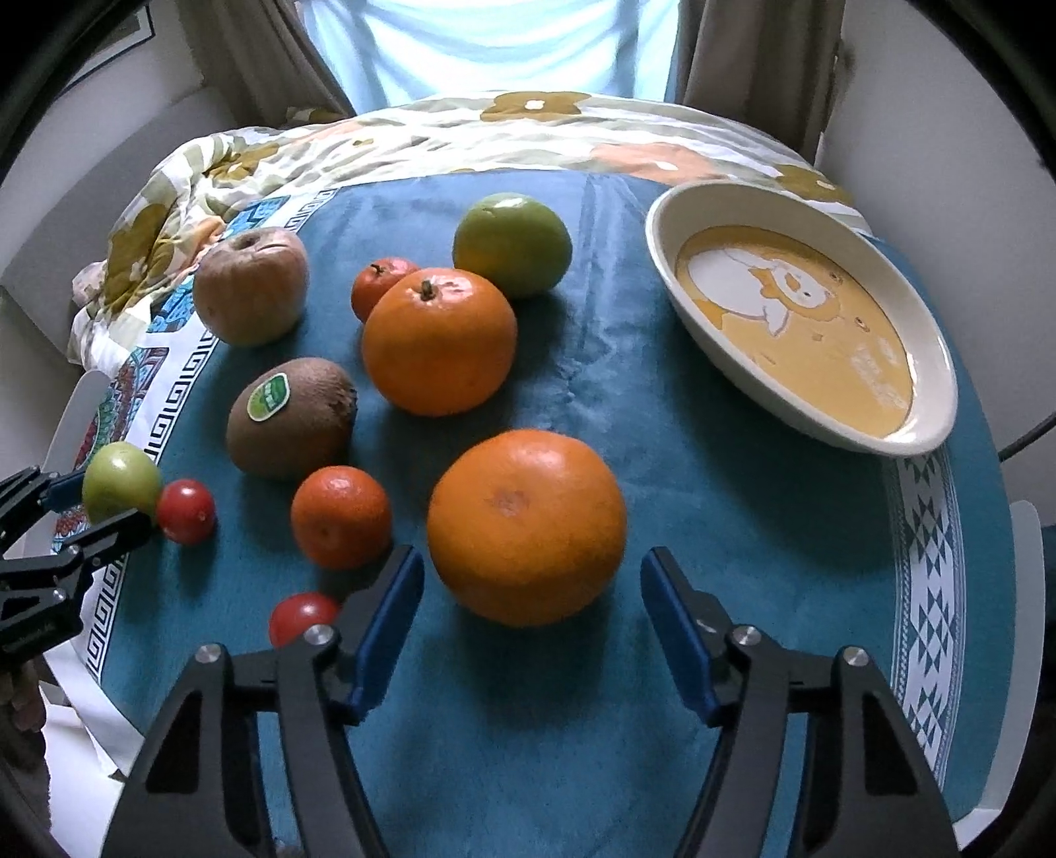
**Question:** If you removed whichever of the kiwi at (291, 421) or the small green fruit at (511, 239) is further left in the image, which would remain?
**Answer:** The small green fruit.

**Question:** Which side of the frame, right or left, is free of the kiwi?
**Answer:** Right.

